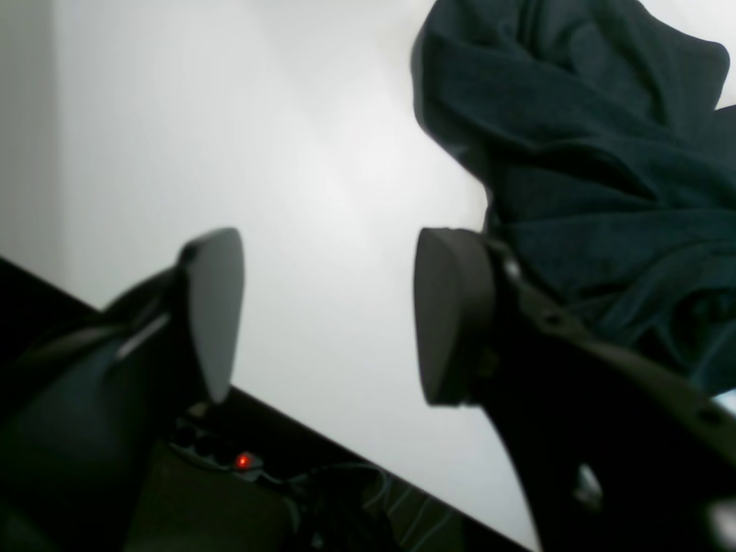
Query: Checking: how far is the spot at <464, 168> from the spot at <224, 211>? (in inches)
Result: 5.9 in
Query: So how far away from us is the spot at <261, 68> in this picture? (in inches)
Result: 9.4 in
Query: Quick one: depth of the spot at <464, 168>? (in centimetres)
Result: 26.8 cm
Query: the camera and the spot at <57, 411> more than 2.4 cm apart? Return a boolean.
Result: True
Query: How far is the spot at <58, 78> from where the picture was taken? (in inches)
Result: 8.0 in
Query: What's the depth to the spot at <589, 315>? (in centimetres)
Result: 24.5 cm
